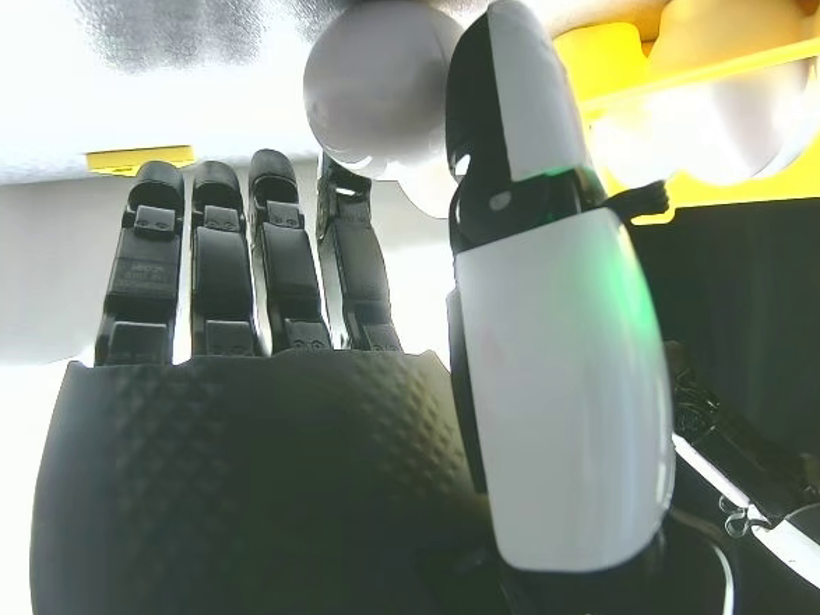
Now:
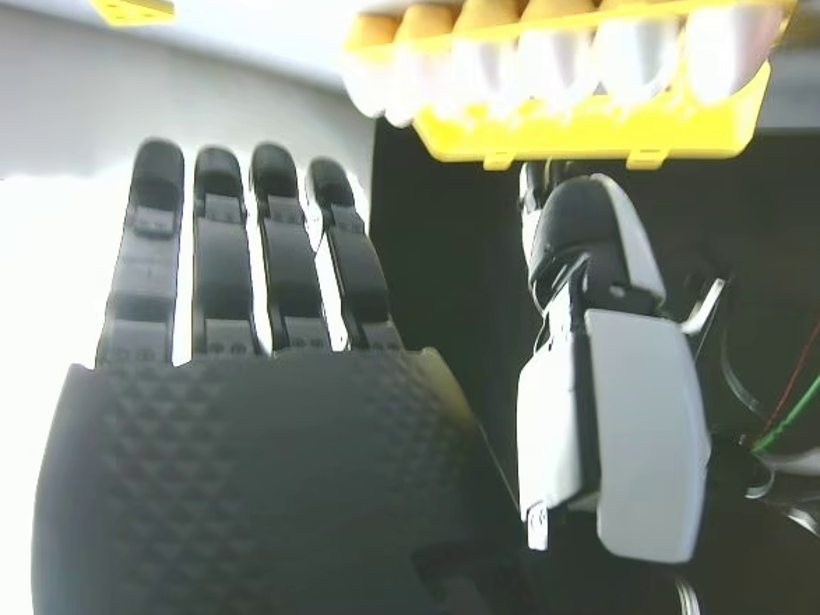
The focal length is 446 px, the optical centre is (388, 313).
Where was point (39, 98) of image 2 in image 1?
[101, 263]
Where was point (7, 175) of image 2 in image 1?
[80, 349]
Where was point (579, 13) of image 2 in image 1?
[769, 28]
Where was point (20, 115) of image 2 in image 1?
[85, 286]
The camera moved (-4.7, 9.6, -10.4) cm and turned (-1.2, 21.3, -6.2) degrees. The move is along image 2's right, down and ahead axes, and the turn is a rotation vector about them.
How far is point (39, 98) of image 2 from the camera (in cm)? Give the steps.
Match in image 1: (101, 263)
Lens distortion: too large to triangulate
Depth by eye: about 33.6 cm
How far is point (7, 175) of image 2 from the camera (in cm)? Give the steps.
Match in image 1: (80, 349)
Lens distortion: too large to triangulate
Depth by eye: about 32.5 cm
